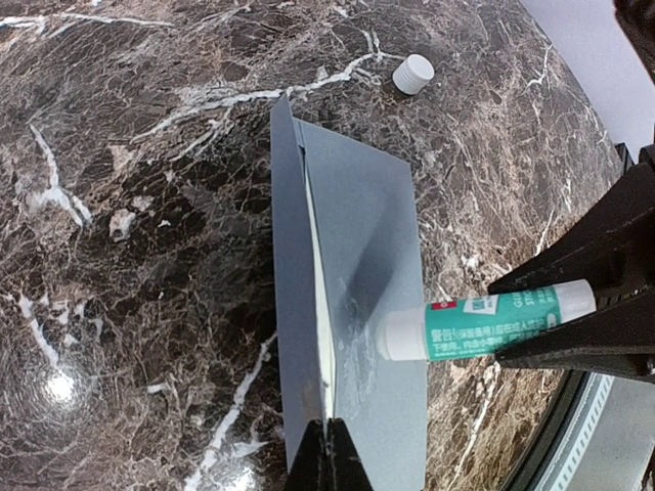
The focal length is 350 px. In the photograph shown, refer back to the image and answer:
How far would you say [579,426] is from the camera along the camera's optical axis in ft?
0.88

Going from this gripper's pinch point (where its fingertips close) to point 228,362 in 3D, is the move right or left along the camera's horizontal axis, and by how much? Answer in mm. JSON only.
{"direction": "left", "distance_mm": 47}

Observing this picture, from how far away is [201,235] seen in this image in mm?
170

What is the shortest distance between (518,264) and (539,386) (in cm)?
11.2

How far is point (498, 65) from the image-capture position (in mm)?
309

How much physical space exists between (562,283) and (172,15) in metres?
0.26

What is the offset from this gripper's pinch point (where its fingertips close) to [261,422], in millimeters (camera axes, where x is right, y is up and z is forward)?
(-32, -37, 72)

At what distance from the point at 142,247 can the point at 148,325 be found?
0.04 metres

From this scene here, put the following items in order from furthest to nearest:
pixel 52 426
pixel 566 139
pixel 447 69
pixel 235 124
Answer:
pixel 566 139, pixel 447 69, pixel 235 124, pixel 52 426

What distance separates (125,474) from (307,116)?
0.742 ft

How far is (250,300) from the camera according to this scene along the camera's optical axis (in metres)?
0.17

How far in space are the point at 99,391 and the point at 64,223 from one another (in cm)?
8.4

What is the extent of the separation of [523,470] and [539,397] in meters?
0.07

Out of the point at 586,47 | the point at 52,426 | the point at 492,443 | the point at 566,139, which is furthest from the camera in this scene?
the point at 586,47

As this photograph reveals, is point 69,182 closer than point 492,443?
Yes

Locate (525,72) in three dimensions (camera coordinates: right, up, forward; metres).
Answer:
(0.246, 0.208, 0.333)

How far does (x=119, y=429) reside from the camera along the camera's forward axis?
0.14 m

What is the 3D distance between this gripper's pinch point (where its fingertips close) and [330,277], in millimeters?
67

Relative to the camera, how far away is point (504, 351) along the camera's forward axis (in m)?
0.11

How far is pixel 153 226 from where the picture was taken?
0.529ft

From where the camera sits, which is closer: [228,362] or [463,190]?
[228,362]

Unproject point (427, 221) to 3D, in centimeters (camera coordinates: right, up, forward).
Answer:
(7.2, 1.7, 22.6)

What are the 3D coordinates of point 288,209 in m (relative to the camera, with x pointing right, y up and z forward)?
(-0.012, 0.014, 0.132)

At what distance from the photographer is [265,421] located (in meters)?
0.17

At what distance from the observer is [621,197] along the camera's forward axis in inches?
3.36

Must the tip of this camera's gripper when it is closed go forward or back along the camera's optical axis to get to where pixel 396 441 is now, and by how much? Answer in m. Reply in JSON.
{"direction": "forward", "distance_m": 0.060}
